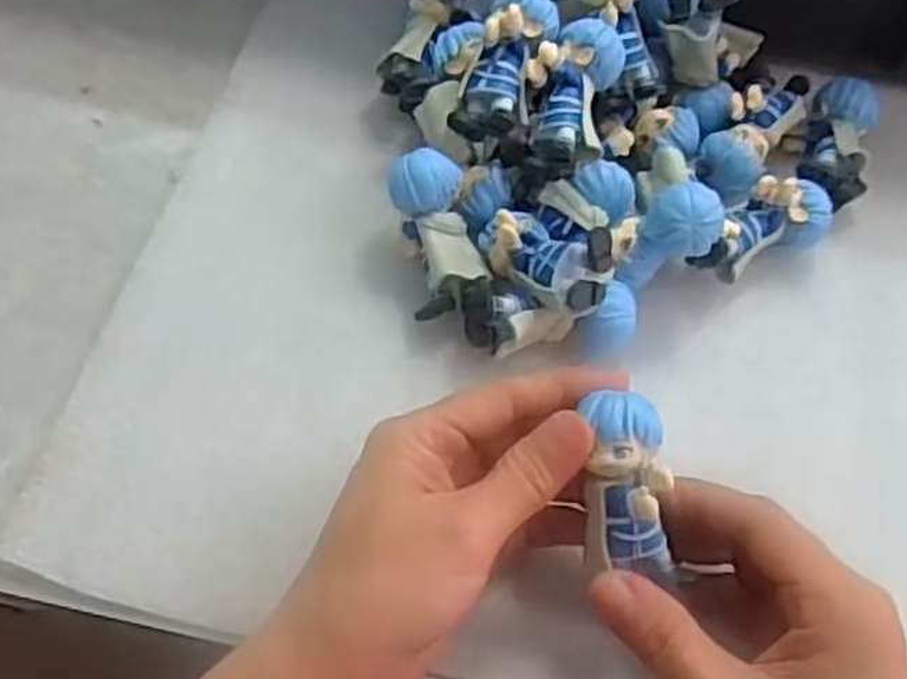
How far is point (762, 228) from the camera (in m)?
0.366
